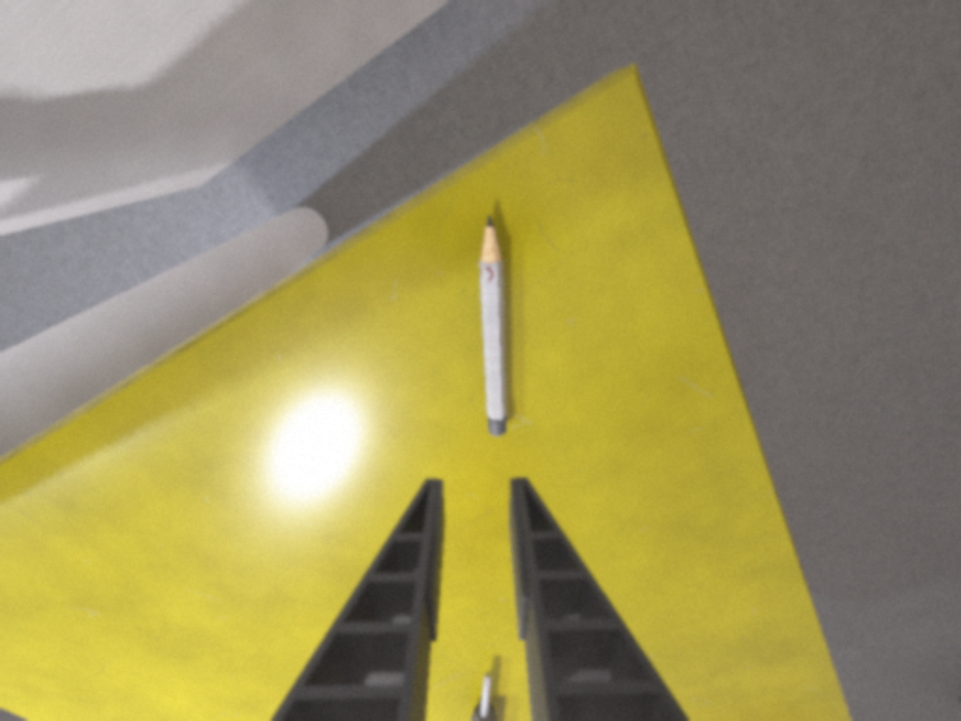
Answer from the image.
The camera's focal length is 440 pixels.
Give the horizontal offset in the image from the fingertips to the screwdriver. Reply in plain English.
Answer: Measured sideways from the fingers, the position of the screwdriver is 0.5 cm right.
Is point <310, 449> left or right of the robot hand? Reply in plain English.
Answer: Horizontally, point <310, 449> is offset from the gripper to the left.
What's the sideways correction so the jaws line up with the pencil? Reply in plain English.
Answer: Compared with the fingertips, the pencil sits off to the side by 0.8 cm right.
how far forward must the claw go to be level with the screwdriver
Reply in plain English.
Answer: Only counting the approach direction, the screwdriver is forward of the fingertip plane by 7.8 cm.
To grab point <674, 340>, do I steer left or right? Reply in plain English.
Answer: To bring the tool in line with point <674, 340>, nudge it right.
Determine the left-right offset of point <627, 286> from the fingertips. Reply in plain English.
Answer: The TCP must translate sideways to align with point <627, 286>, by 6.0 cm right.
